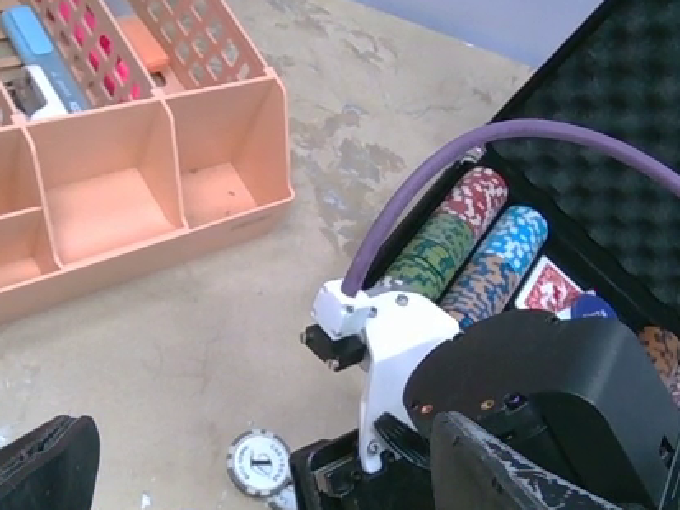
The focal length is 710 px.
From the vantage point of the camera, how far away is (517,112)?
0.568m

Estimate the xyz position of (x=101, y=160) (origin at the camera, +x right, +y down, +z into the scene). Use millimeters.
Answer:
(-140, -55, 410)

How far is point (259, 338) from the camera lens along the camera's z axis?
0.450m

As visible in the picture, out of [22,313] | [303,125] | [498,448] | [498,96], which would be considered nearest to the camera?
[498,448]

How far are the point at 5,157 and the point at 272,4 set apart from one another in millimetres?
336

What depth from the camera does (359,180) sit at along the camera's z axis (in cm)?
56.4

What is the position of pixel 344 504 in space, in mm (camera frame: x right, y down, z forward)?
(2, 104, 289)

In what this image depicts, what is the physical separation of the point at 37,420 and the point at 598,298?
0.421 metres

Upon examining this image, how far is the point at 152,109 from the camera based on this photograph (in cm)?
39.5

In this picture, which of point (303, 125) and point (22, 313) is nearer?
point (22, 313)

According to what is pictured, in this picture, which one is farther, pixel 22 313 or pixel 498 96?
pixel 498 96

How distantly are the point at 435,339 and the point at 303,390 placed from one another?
165 mm

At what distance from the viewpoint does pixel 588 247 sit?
58.4 cm

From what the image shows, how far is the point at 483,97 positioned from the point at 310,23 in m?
0.181

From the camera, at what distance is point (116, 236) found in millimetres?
411

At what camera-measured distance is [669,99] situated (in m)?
0.520

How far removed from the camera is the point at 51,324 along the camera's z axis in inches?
15.44

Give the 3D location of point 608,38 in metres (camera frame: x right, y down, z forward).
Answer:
(0.187, -0.150, 0.518)

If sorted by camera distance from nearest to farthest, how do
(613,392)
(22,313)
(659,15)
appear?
(613,392), (22,313), (659,15)

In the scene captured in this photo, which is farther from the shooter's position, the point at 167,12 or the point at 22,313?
the point at 167,12

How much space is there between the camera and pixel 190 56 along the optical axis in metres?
0.503

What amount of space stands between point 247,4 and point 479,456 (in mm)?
564

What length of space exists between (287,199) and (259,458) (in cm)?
16.5
